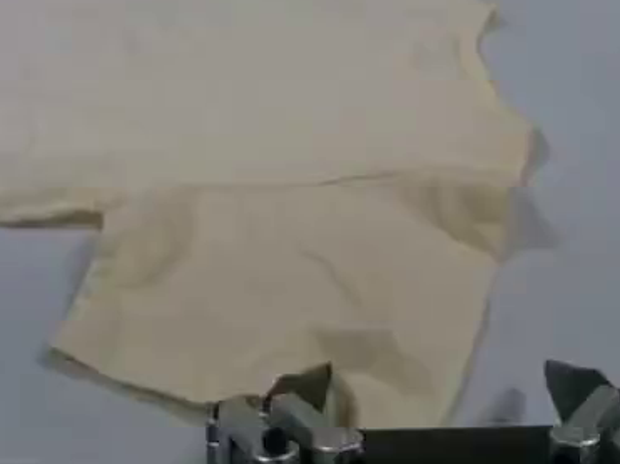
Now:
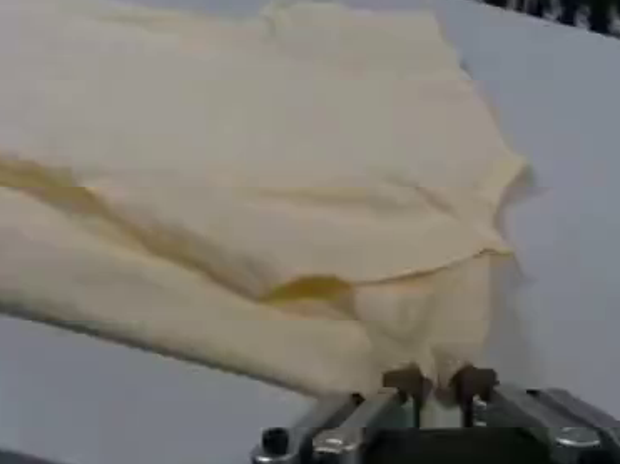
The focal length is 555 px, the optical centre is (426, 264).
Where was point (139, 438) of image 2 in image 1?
[136, 426]
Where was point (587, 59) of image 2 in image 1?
out of view
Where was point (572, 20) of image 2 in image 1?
out of view
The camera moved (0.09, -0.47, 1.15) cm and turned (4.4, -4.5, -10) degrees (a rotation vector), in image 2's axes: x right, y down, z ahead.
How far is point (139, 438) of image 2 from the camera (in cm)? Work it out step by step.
Same point in image 1: (136, 426)
Lens distortion: small
Without the rotation = (136, 426) rotated by (-4.4, 4.5, 10) degrees = (157, 417)
Shift in y = 417 − 438 = -21 px
Pixels from centre = 417 − 264 = 153 px
Depth = (focal length × move down − pixels from centre × move ahead) / shift = (555 × (-0.47) − 153 × 1.15) / (-21) = (-260.85 − 175.95) / (-21) = -436.8 / (-21) = 20.8 cm
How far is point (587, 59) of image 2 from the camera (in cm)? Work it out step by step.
Same point in image 1: out of view, so can't triangulate
Depth by eye ≈ 57.2 cm
